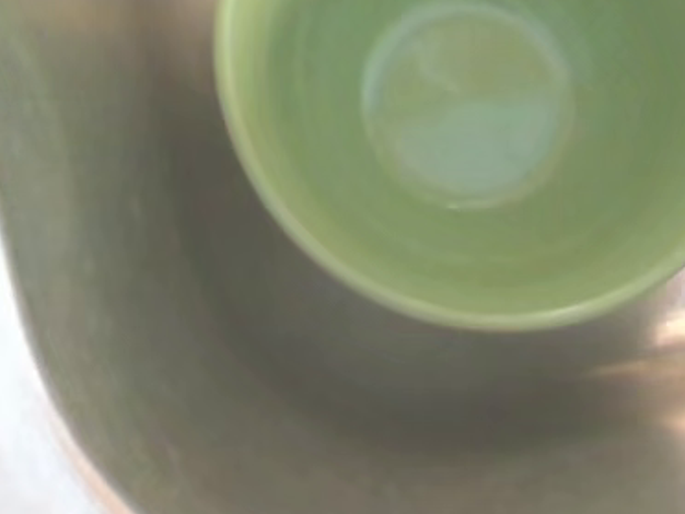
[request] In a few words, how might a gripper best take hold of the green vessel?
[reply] Gently pinch its rim
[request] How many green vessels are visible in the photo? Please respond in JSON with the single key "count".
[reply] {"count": 1}
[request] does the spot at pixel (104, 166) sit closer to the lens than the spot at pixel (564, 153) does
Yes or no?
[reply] Yes.
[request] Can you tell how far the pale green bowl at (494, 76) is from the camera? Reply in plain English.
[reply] It's about 15.1 inches away.
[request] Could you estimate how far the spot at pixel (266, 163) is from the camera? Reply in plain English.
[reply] About 12.5 inches.
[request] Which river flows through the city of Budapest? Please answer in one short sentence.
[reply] The Danube flows through Budapest.
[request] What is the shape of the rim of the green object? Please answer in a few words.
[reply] Round, like a circle
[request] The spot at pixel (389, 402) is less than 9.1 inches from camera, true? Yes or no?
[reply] No.
